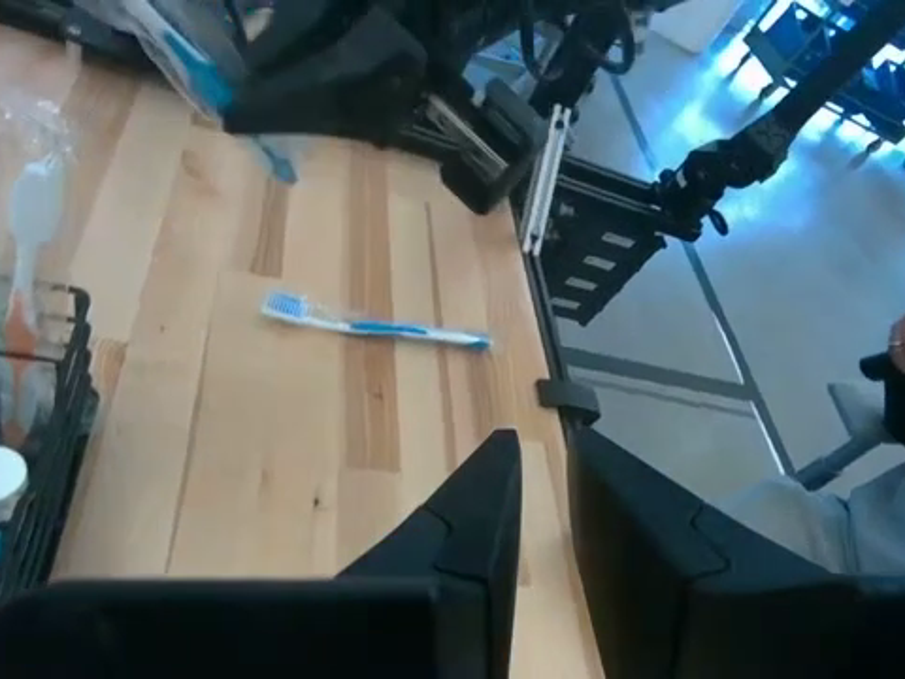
* **the toothbrush near [285, 308] lateral position vs fingertips:** Left 163 millimeters
* **the toothbrush near [285, 308] distance from viewpoint:** 447 millimeters
